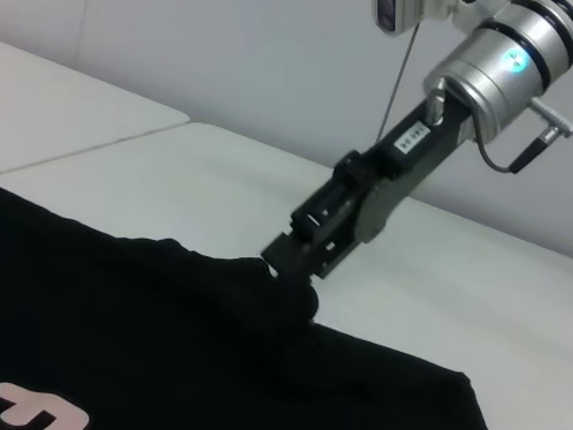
Query: From the camera's point of view, which is nearer: the shirt at column 28, row 334 or the surface at column 384, row 39?
Result: The shirt at column 28, row 334
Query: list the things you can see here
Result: a silver and black robot arm with a gripper, a black cloth with a pale print, a white table, a cable and a light grey wall.
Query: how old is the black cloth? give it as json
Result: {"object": "black cloth", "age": null, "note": "can't tell from a photo"}
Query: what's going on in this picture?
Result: a robot arm with a black gripper is reaching down to a piece of black fabric lying on a white surface.
